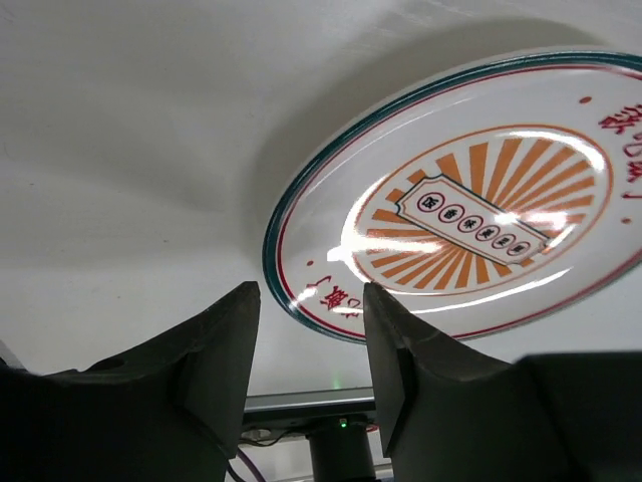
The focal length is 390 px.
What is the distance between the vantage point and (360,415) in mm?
409

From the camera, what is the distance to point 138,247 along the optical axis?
165 mm

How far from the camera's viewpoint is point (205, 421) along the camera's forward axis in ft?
0.276

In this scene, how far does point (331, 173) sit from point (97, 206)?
0.087 meters

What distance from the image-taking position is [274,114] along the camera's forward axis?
125 millimetres

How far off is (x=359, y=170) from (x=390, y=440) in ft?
0.286

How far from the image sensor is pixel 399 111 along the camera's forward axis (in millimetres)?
124

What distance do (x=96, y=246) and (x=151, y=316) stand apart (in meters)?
0.063

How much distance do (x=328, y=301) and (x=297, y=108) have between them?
0.105 meters

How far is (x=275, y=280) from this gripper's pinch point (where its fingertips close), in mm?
33

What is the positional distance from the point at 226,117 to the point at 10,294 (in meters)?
0.140

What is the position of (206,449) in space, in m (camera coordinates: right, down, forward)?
(-0.026, 0.044, 0.085)

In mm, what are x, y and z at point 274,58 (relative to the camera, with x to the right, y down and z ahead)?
(-14, -53, 110)

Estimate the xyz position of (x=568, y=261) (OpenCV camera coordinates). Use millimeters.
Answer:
(131, 8, 208)

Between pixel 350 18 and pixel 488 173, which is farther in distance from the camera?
pixel 488 173

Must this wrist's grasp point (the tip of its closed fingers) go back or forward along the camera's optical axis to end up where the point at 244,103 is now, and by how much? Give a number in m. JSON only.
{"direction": "back", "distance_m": 0.029}

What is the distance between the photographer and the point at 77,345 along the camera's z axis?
224 millimetres

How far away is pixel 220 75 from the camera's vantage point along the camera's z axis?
0.112 m

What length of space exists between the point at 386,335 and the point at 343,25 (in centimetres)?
8.3

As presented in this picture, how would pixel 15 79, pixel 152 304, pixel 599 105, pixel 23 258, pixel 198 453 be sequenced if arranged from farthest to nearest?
pixel 152 304 > pixel 23 258 > pixel 599 105 > pixel 15 79 > pixel 198 453

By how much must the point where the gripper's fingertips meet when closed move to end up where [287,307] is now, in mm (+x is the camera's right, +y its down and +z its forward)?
(-12, 14, 46)

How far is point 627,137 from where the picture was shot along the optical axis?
14.1 cm

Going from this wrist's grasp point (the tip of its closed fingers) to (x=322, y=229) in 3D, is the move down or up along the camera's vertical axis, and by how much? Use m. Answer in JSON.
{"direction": "up", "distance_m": 0.023}

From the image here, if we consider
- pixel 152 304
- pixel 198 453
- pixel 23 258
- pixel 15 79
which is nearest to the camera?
pixel 198 453

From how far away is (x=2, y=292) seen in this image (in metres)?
0.175

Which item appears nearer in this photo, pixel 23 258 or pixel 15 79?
pixel 15 79

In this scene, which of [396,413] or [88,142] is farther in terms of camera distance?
[88,142]
